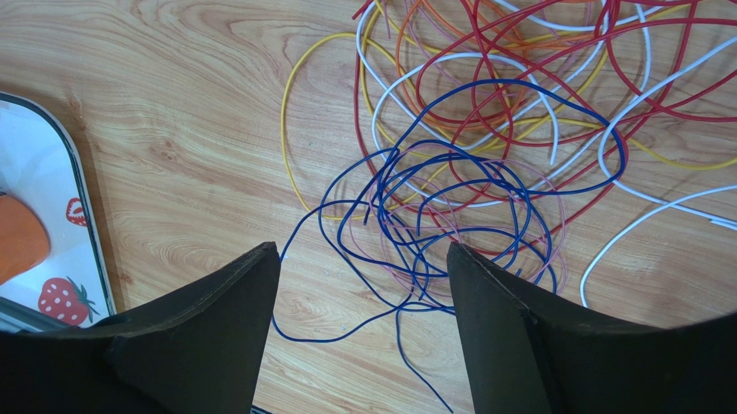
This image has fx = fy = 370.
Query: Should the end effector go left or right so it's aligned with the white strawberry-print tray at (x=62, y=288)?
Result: left
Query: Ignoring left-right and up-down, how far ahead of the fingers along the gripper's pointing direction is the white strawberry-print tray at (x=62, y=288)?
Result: 11.0 cm
